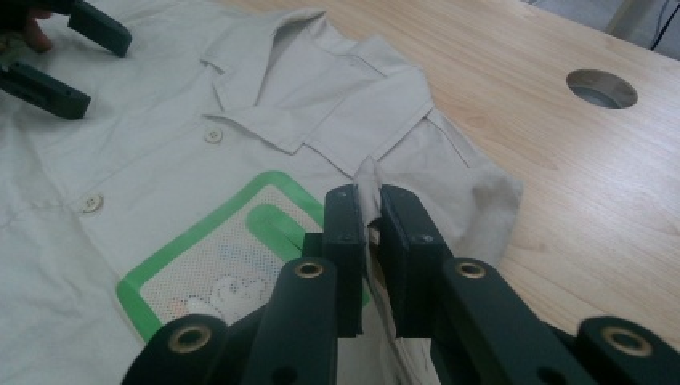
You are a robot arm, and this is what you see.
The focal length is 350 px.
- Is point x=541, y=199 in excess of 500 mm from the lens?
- no
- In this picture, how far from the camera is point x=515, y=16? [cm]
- It's roughly 32.9 cm from the lens.
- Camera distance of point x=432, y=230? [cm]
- That's 8.2 cm.
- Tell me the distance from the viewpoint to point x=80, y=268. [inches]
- It's 6.3 in away.
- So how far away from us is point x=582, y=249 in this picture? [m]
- Close to 0.182 m.
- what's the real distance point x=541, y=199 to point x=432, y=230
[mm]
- Just about 152 mm.
